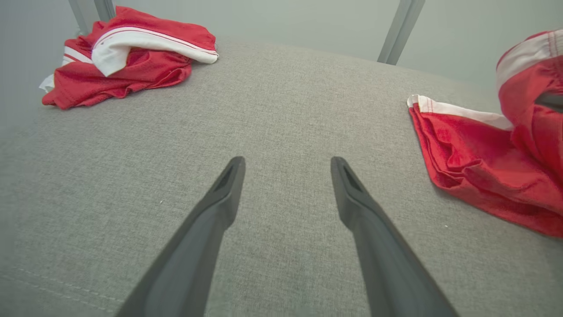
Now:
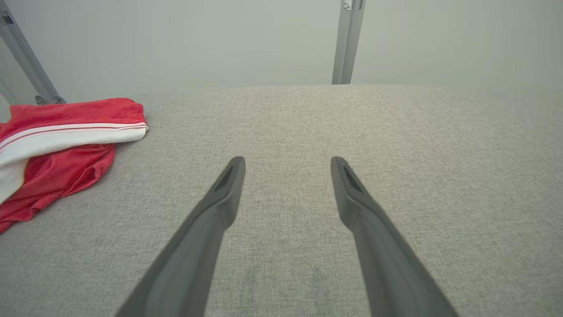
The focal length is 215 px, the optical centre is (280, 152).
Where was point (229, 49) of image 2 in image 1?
[287, 13]
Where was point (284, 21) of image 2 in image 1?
out of view
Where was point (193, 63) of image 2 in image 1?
[249, 20]
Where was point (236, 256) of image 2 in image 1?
[291, 154]
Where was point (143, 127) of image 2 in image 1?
[215, 54]
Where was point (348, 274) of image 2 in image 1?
[379, 185]
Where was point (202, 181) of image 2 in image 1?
[265, 101]
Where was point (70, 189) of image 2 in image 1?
[157, 84]
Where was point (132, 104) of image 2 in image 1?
[207, 33]
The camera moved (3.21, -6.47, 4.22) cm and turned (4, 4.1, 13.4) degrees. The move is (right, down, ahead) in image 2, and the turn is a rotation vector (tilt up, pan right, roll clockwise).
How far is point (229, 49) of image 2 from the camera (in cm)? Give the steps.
In image 1: (287, 13)
Lens distortion: small
With the camera's turn undone = (287, 13) rotated by (-4, -4.1, -13.4) degrees = (242, 36)
Disparity in x = 242 − 229 = 13 px
Pixels from centre = 242 − 280 = -38 px
Depth = (focal length × move right − pixels from centre × move ahead) / disparity = (215 × 3.21 − (-38) × 4.22) / 13 = (690.15 − (-160.36)) / 13 = 850.51 / 13 = 65.4 cm
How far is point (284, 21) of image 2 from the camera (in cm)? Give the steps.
In image 1: out of view, so can't triangulate
Depth by eye ≈ 61.8 cm
